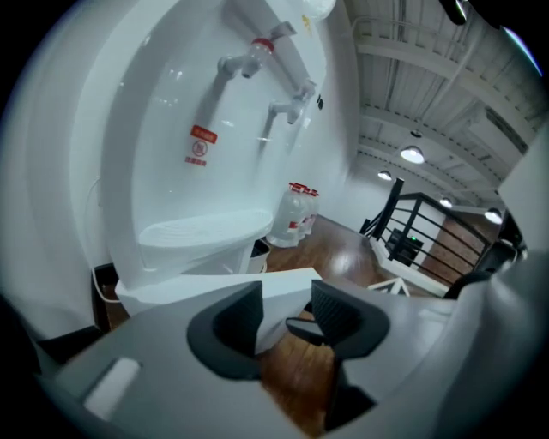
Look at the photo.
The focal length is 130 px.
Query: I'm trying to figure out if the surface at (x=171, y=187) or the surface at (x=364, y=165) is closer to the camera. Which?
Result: the surface at (x=171, y=187)
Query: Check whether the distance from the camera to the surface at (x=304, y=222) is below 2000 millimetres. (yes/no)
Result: yes
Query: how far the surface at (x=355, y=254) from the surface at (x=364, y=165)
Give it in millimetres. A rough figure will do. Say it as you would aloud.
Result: four thousand six hundred forty-six millimetres
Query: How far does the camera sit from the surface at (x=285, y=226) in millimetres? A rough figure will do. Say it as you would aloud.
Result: nine hundred sixty-five millimetres
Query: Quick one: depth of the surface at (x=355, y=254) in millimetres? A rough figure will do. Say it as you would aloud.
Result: one thousand three hundred fifty-one millimetres
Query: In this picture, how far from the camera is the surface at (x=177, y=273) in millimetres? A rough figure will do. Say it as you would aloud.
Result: one hundred twenty-three millimetres
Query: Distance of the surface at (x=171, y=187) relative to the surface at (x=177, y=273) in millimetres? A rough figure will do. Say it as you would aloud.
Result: ninety-nine millimetres
